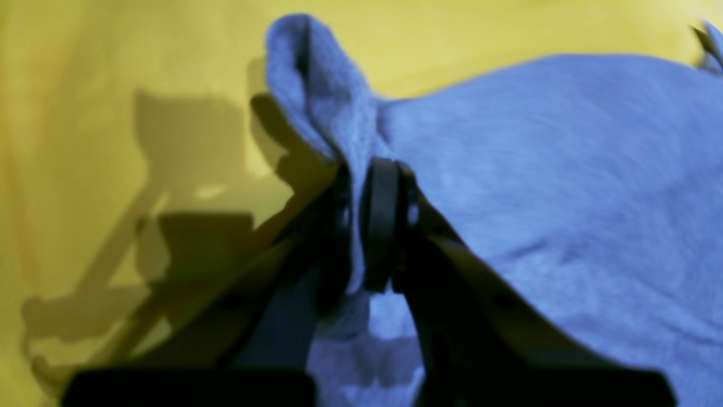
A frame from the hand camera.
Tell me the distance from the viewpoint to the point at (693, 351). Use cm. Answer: 20.0cm
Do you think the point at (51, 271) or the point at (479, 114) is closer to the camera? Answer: the point at (51, 271)
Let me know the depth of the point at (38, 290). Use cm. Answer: 12.1cm
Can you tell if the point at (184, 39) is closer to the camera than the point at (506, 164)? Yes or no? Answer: yes
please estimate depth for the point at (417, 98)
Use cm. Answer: 18.1cm
